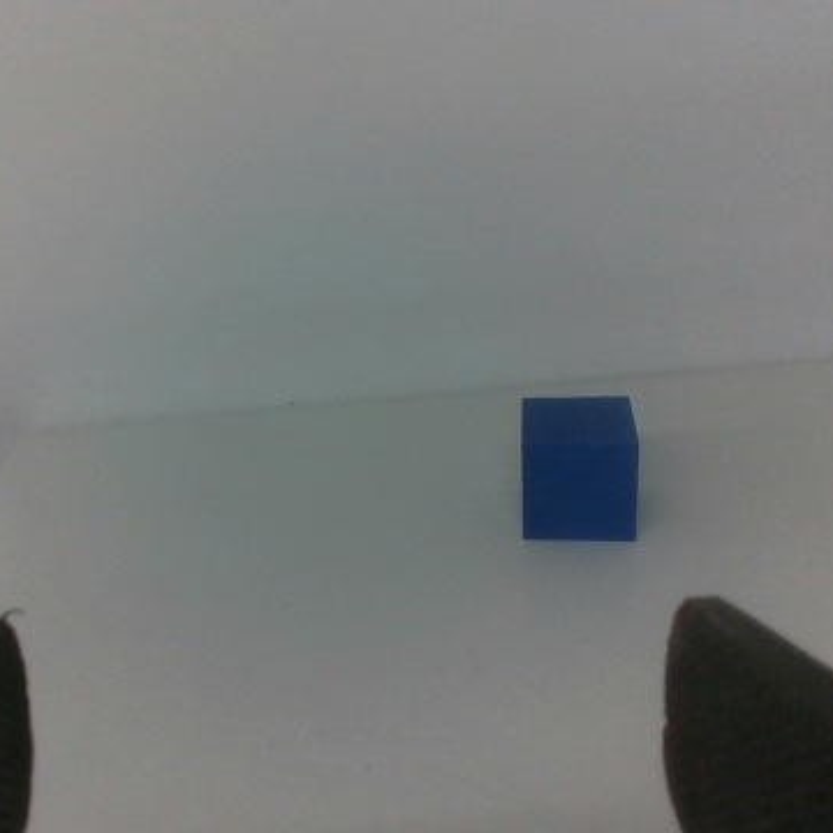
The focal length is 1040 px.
How far are the pincers' tips from the blue cube @ x=581, y=450 (mm)? Roughly is fine. Say it as you would aloud.
three hundred sixty-four millimetres
